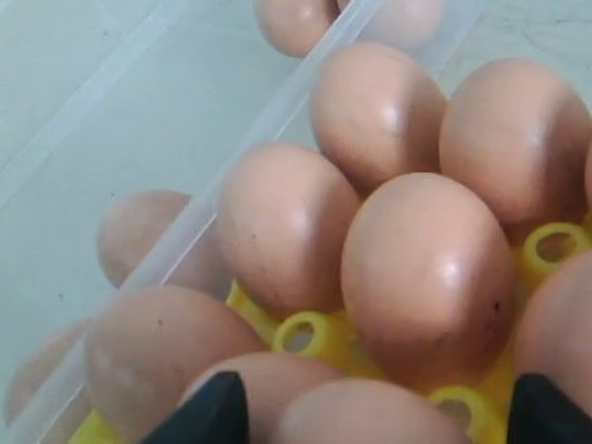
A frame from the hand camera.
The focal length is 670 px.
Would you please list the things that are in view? There are brown eggs, a yellow holder with round openings, a clear plastic panel, a pale surface, and dark gripper tips at the bottom edge.
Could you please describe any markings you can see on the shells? A few of the shells have small dark specks on them.
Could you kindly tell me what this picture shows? The picture shows a close view of several brown eggs resting in a yellow holder beside a clear plastic side, with the dark tips of a gripper at the bottom.
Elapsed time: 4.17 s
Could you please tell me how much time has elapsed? 4.17 seconds
I need the distance between the fingertips and the point at (300,336). (in cm) The fingertips are 5.3 cm from the point at (300,336).
